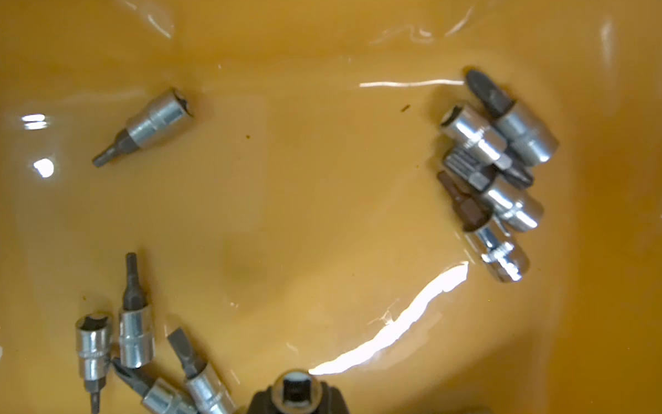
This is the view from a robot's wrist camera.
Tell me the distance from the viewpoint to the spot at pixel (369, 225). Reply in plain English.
Roughly 12.4 centimeters.
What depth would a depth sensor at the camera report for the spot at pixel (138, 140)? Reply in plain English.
Close to 10.4 centimeters.
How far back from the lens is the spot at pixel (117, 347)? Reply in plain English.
Approximately 12.1 centimeters.
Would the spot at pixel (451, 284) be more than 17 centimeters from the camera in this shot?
no
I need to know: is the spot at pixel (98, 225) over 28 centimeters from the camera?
no
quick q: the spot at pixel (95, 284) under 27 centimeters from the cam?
yes
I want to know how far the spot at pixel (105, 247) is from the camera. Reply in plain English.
11.6 centimeters.
